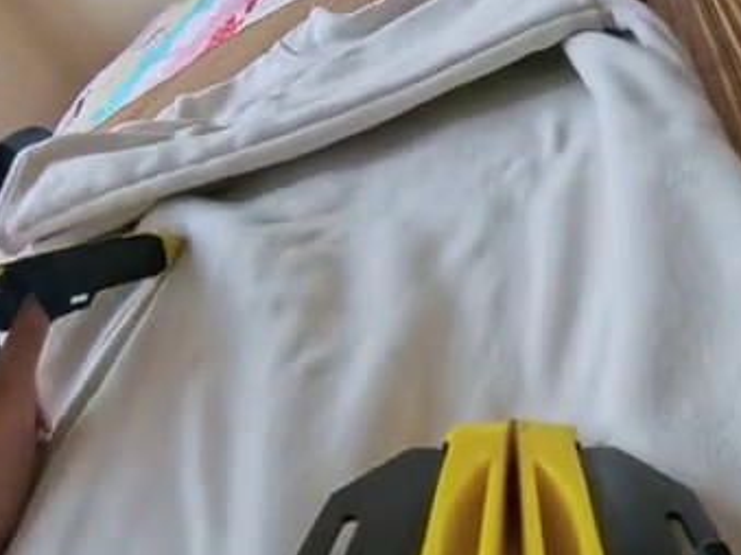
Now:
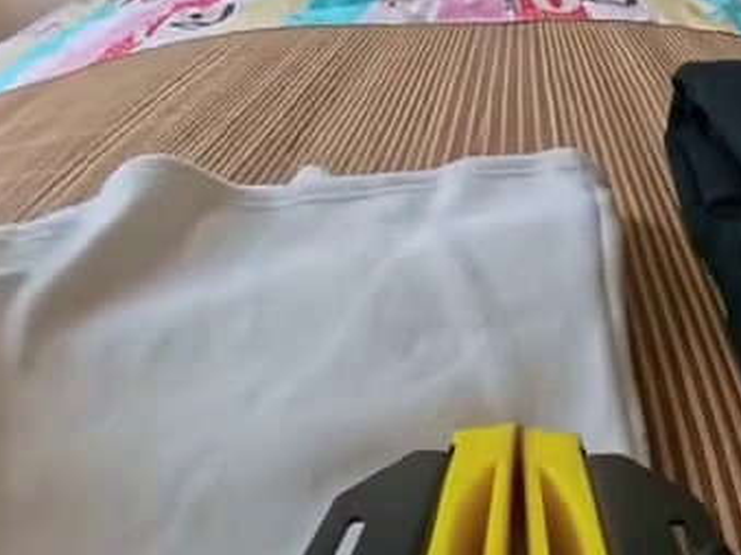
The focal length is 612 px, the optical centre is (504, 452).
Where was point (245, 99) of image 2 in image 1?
hidden
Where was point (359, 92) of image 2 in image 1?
hidden
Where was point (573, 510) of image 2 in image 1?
moved
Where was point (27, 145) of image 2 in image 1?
hidden
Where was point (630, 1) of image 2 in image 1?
out of view
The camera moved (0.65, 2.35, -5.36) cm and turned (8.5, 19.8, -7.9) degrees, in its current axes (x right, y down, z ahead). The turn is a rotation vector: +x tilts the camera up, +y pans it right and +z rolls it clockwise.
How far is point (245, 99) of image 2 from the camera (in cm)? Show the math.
In image 1: hidden, so can't triangulate
Depth ≈ 47.5 cm
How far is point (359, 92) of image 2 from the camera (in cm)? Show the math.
In image 1: hidden, so can't triangulate
Depth ≈ 47.1 cm
